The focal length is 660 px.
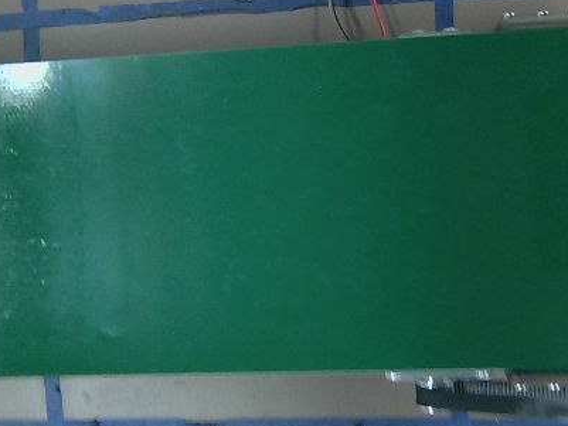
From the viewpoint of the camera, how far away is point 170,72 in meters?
0.313

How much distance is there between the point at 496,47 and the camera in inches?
11.36

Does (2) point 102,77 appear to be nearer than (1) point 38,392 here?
Yes

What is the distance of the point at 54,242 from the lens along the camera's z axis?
12.74 inches

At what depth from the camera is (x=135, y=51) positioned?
1.280 ft

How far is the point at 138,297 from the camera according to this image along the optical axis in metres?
0.317

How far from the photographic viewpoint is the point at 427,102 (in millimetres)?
295

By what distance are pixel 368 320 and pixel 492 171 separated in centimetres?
8.8

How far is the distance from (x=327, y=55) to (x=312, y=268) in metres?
0.098

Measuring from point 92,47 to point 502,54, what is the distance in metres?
0.235

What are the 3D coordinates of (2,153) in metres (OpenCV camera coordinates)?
(-0.136, -0.029, 0.327)

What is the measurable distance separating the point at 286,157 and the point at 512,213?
106 millimetres

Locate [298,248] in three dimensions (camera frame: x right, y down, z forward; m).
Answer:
(0.007, 0.017, 0.305)

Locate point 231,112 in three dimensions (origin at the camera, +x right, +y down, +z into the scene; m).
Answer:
(-0.024, -0.047, 0.310)

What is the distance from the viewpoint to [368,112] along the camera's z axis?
0.299 meters

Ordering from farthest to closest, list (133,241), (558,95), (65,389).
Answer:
(65,389)
(133,241)
(558,95)

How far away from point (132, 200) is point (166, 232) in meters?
0.023

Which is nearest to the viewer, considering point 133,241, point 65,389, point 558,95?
point 558,95

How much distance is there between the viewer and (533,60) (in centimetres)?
28.6

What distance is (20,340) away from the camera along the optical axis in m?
0.325

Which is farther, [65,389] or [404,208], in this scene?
[65,389]

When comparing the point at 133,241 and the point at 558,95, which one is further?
the point at 133,241

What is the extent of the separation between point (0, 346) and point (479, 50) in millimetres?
266
